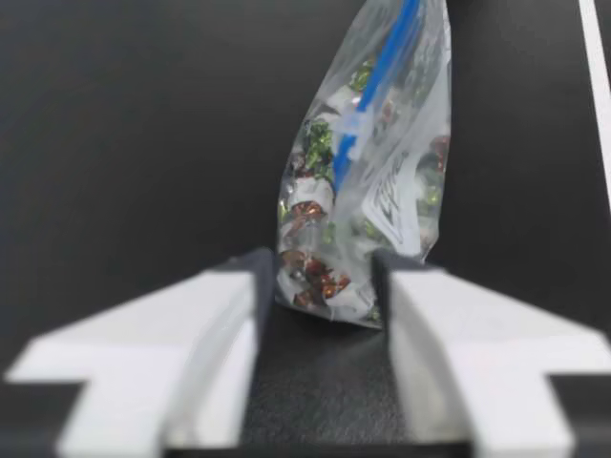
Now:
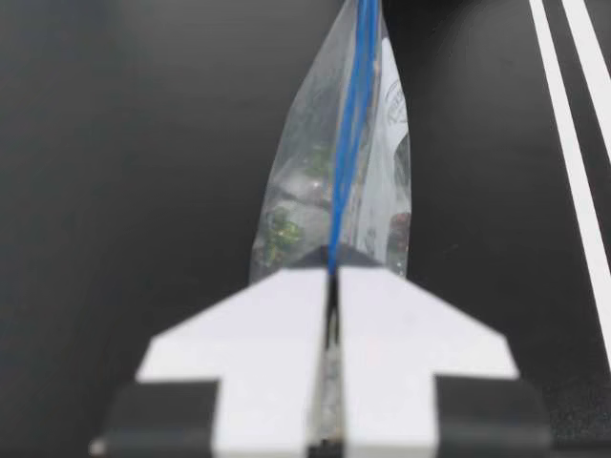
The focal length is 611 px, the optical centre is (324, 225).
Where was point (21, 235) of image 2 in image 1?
[72, 133]
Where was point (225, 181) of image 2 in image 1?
[266, 97]
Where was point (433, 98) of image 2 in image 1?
[470, 33]
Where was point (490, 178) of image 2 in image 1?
[521, 113]
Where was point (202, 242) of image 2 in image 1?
[244, 152]
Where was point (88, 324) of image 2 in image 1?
[136, 218]
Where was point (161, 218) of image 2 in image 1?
[205, 127]
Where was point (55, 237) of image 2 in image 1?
[104, 137]
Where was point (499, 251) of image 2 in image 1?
[525, 180]
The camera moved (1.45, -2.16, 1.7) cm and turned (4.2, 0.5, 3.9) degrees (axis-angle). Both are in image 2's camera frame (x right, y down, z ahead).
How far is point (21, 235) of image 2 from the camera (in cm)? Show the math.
In image 1: (72, 133)
Lens distortion: small
Without the rotation = (72, 133) rotated by (-4.2, -0.5, -3.9) degrees = (63, 196)
Disparity in x = 63 - 21 = 42 px
Pixels from centre = 63 - 324 = -261 px
Depth = (focal length × move right - pixels from centre × move ahead) / disparity = (611 × 1.45 - (-261) × 1.7) / 42 = (885.95 - (-443.7)) / 42 = 1329.65 / 42 = 31.7 cm
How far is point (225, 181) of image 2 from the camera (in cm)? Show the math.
In image 1: (266, 97)
Lens distortion: small
Without the rotation = (266, 97) rotated by (-4.2, -0.5, -3.9) degrees = (254, 147)
Disparity in y = 147 - 181 = -34 px
Pixels from centre = 147 - 225 = -78 px
Depth = (focal length × move down - pixels from centre × move ahead) / disparity = (611 × (-2.16) - (-78) × 1.7) / (-34) = (-1319.76 - (-132.6)) / (-34) = -1187.16 / (-34) = 34.9 cm
